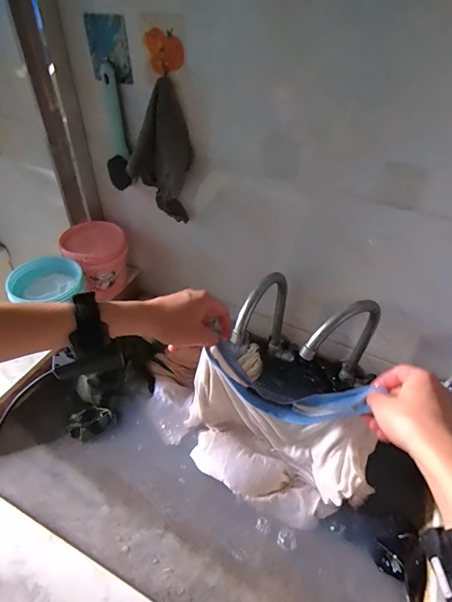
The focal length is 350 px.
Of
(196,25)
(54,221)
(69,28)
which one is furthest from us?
(54,221)

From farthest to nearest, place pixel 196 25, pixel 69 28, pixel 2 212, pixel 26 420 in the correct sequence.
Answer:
pixel 2 212 > pixel 26 420 > pixel 69 28 > pixel 196 25

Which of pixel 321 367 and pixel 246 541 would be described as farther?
pixel 321 367

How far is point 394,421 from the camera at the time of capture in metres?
0.304

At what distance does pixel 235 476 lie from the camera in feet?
1.806

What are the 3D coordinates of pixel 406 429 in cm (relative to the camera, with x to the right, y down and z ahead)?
(15.1, 10.8, 29.4)

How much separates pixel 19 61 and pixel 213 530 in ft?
2.989

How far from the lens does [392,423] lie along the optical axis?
0.304 meters

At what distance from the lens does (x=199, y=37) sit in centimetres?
49.2

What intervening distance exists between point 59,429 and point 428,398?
24.54 inches

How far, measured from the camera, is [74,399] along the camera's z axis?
26.20 inches

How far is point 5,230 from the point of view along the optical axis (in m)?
1.275

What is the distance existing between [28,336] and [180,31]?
454mm

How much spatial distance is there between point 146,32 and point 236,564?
2.435 ft

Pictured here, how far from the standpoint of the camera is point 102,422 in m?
0.629

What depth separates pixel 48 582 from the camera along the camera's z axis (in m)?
0.411

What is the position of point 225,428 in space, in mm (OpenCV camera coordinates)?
(-1, 229, 627)

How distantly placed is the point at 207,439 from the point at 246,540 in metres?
0.154

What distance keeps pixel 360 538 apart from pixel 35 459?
0.517 meters

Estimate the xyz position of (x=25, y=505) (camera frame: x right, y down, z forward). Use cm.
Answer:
(-28.0, 28.6, 49.1)

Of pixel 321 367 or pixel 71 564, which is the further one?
pixel 321 367

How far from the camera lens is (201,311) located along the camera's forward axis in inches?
15.89
